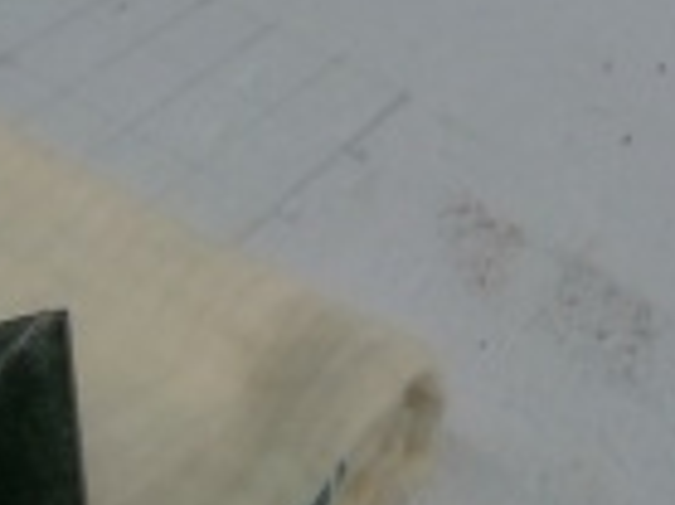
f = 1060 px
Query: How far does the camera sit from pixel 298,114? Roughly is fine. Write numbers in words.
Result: twenty-three centimetres
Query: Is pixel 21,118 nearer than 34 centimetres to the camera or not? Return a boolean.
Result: true
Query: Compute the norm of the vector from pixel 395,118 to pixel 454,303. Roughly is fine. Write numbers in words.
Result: five centimetres
